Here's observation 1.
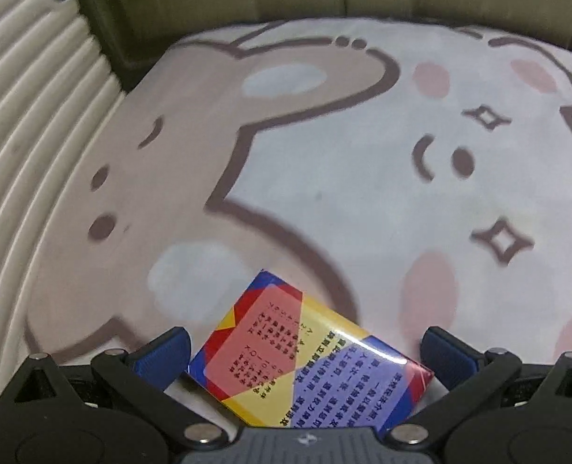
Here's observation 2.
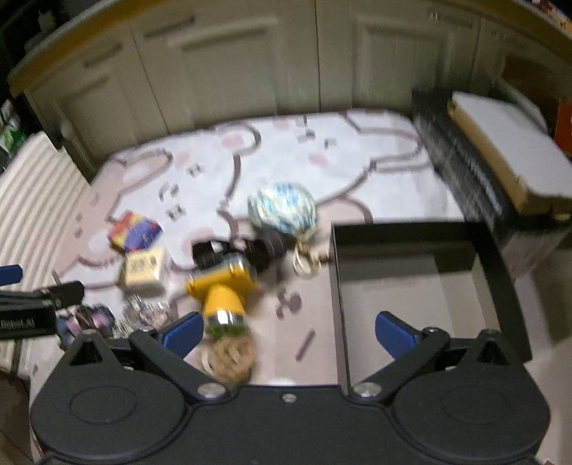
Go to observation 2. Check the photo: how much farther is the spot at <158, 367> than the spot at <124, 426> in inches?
1.1 inches
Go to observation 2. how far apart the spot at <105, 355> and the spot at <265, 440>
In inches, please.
2.4 inches
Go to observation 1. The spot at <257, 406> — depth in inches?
5.3 inches
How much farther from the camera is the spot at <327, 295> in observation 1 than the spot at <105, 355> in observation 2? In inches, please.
4.2 inches
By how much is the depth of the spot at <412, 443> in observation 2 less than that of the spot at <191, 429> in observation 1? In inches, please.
0.8 inches
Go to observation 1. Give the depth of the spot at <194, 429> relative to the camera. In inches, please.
2.5 inches
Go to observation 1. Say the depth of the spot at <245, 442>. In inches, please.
2.3 inches
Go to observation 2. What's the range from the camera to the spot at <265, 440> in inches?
1.8 inches
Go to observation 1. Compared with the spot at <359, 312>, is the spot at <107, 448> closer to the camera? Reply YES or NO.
YES
